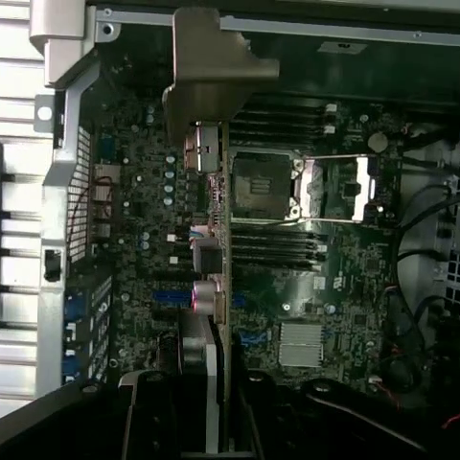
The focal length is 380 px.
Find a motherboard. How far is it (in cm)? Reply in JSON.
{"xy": [310, 277], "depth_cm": 38.4}
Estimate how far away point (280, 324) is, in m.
0.39
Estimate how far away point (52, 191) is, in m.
0.23
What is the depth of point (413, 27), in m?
0.23
